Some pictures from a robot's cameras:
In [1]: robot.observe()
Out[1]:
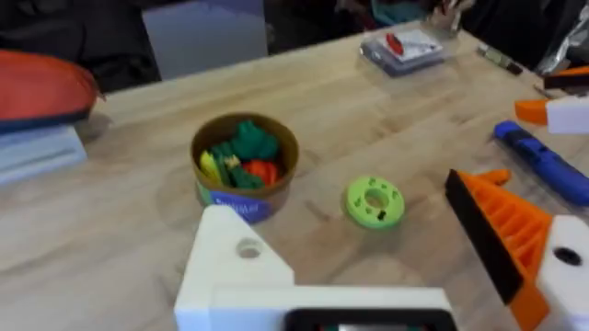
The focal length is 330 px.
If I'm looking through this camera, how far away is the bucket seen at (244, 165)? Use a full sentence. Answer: In this image, the depth of the bucket seen at (244, 165) is roughly 45.0 centimeters.
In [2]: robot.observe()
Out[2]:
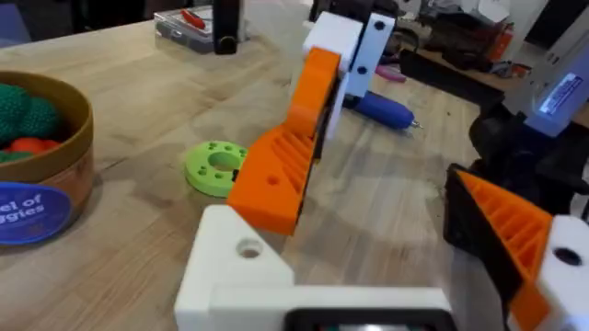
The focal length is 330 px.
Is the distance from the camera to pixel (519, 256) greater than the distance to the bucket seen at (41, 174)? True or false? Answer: false
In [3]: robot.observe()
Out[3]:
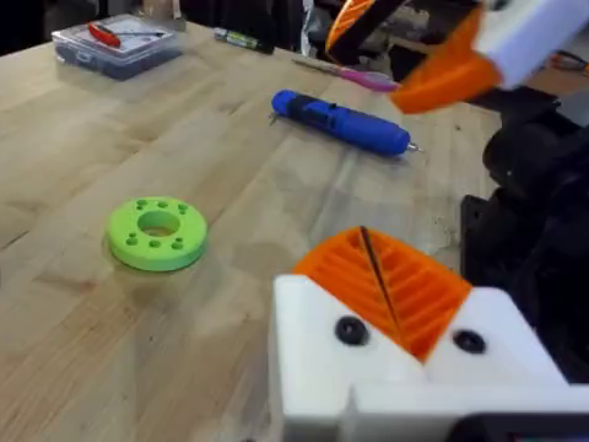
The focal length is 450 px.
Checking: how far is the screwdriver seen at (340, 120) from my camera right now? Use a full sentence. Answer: The image puts the screwdriver seen at (340, 120) at a depth of 63.5 centimeters.
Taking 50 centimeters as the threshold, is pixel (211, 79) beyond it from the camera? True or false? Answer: true
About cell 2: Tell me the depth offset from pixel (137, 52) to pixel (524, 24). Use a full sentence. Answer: Along the viewing axis, pixel (524, 24) lies beyond pixel (137, 52) by 114.8 centimeters.
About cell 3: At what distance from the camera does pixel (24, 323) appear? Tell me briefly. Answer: Pixel (24, 323) is at a depth of 30.3 centimeters.
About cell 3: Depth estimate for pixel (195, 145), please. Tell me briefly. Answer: The depth at pixel (195, 145) is 55.6 centimeters.
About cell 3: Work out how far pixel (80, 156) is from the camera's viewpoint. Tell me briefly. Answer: The camera sees pixel (80, 156) at a depth of 48.1 centimeters.
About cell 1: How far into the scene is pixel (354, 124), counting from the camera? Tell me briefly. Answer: Looking through the camera, pixel (354, 124) is about 62.8 centimeters away.
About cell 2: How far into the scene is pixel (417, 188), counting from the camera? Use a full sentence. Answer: The estimated depth of pixel (417, 188) from the camera is 49.9 centimeters.
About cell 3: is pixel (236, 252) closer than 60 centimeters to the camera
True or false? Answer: true
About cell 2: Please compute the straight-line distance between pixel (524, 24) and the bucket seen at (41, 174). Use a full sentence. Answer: The distance from pixel (524, 24) to the bucket seen at (41, 174) is 220.8 centimeters.
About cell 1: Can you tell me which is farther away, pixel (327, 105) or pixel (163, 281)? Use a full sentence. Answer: Of pixel (327, 105) and pixel (163, 281), the one with the larger depth is pixel (327, 105).
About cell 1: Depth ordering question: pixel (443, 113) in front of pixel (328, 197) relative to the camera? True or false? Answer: false
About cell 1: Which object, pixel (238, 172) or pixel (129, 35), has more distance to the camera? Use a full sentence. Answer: In terms of distance to the camera, between pixel (238, 172) and pixel (129, 35) the larger belongs to pixel (129, 35).
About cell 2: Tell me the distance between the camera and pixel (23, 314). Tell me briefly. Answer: The camera's distance to pixel (23, 314) comes out to 24.1 centimeters.
